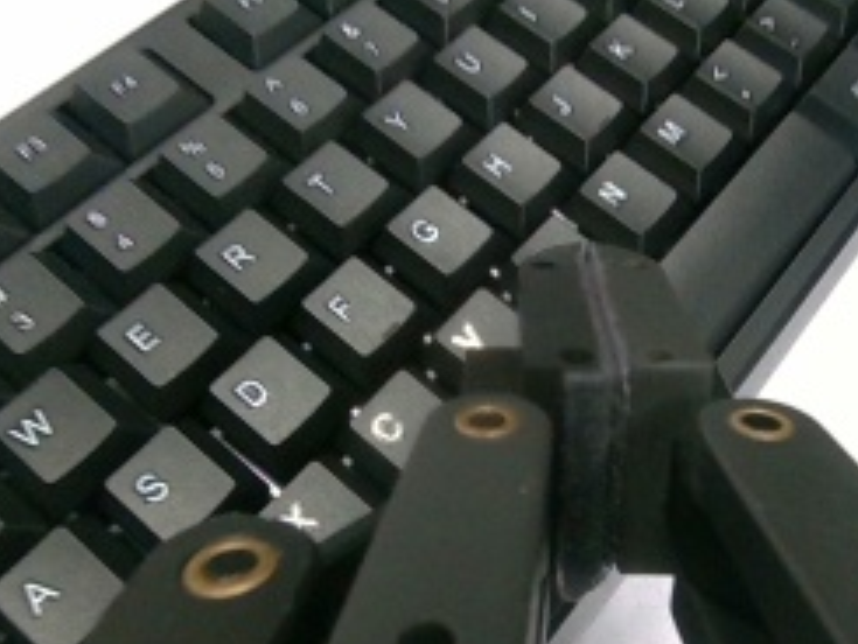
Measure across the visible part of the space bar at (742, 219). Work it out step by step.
Real span ≈ 1.7 cm
Edge pixels: (717, 199), (790, 258)
Span in the image = √((790 - 717)² + (258 - 199)²) = 94 px
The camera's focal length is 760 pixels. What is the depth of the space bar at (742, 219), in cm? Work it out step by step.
Distance = focal length · real span / span in the image = 760 · 1.7 / 94 = 13.7 cm
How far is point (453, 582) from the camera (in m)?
0.058
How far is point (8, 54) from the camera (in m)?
0.160
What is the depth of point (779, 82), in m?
0.147
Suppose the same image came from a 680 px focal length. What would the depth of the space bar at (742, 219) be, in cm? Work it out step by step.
Distance = focal length · real span / span in the image = 680 · 1.7 / 94 = 12.3 cm
